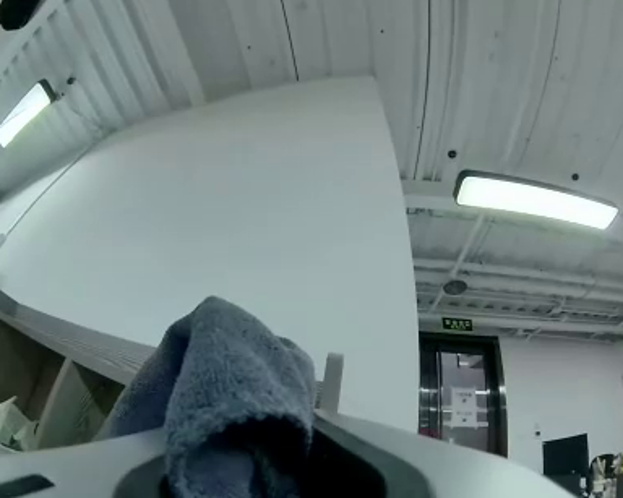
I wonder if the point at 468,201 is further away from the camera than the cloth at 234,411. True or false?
True
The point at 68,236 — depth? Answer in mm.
577 millimetres
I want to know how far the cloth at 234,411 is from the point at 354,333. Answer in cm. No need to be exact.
25 centimetres
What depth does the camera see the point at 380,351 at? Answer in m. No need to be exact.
0.27 metres
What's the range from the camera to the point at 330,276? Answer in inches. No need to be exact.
14 inches
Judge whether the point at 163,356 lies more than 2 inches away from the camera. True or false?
True
